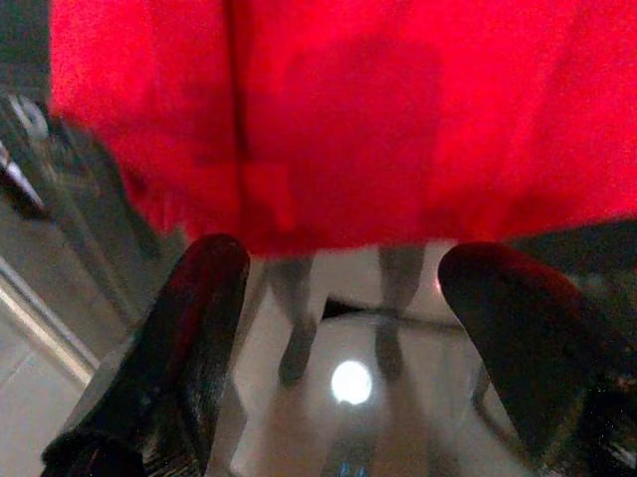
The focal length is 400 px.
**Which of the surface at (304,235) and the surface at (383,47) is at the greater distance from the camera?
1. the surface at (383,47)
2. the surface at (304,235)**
2.

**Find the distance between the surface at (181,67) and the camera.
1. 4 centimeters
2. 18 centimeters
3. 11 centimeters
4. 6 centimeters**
3.

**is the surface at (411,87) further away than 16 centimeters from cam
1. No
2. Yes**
1.

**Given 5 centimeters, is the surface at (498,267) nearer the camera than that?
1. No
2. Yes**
1.

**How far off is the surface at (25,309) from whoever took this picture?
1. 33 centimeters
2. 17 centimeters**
1.

